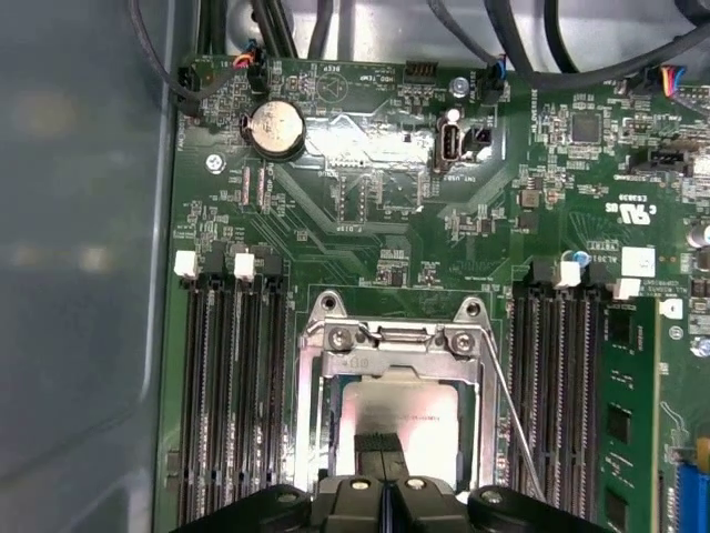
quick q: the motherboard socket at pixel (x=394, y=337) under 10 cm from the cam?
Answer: No.
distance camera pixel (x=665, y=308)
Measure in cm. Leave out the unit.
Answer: 17.3
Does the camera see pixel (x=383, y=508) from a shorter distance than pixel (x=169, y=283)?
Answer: Yes.
